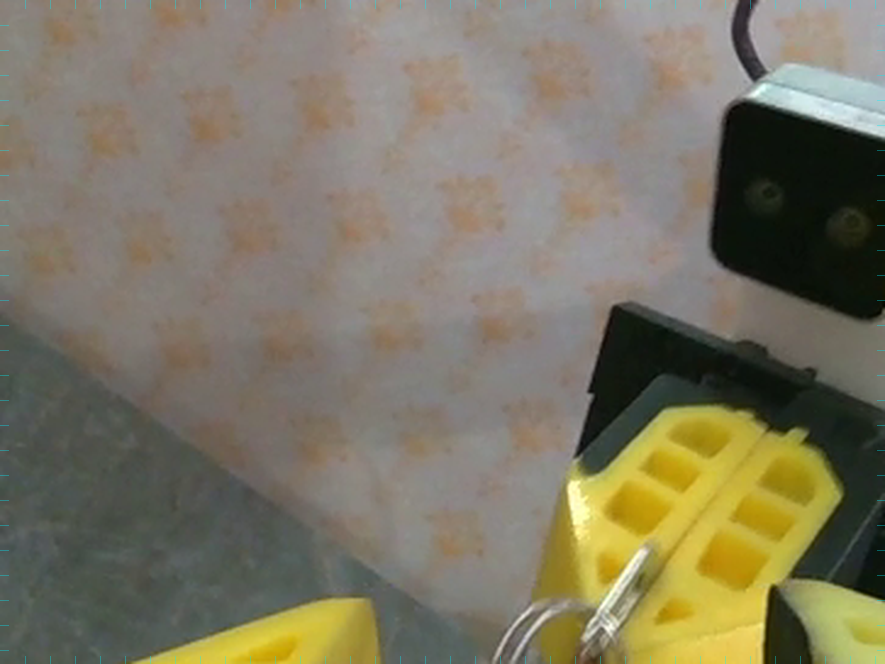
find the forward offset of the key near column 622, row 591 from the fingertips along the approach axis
4.5 cm.
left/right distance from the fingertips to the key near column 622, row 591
Right 0.7 cm.
